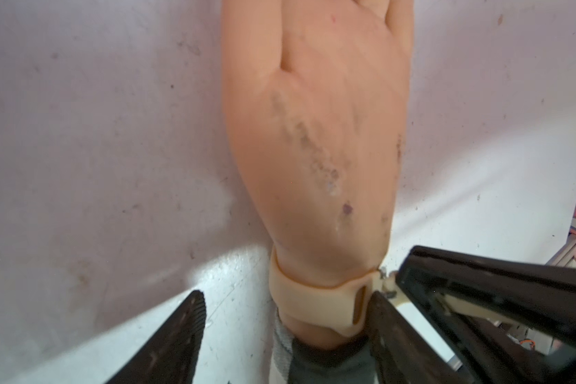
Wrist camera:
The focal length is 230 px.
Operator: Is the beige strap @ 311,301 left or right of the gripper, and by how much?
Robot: 1.2 cm to the right.
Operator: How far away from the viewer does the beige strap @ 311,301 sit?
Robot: Roughly 9.2 cm.
